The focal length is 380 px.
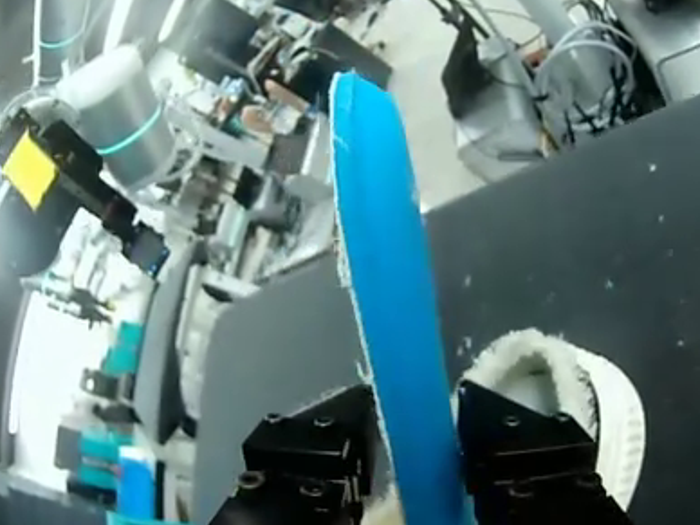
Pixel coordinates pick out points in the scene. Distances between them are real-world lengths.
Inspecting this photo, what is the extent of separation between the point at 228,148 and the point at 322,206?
0.646 m

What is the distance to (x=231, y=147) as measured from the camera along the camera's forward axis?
2033mm

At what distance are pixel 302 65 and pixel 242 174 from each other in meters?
0.802

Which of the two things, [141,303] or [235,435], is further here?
[141,303]

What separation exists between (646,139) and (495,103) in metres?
0.826

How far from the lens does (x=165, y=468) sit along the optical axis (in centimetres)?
107.3

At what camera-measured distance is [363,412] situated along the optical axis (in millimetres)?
90

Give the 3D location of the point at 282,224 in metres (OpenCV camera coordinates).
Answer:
(-0.419, -0.228, 2.322)

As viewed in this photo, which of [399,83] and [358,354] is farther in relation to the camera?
[399,83]

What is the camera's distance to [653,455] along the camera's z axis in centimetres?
10.4

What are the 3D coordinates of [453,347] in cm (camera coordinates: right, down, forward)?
(6.0, 5.1, 21.6)

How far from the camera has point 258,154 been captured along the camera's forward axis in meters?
2.086

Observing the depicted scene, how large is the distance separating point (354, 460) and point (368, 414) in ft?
0.050

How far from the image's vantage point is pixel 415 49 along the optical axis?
81.67 inches

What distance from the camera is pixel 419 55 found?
200.1 centimetres

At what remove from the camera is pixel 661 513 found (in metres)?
0.090

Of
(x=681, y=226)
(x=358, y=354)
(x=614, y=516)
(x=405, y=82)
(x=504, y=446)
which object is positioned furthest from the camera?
(x=405, y=82)

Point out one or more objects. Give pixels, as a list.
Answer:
- shoe (596, 392)
- insole (385, 296)
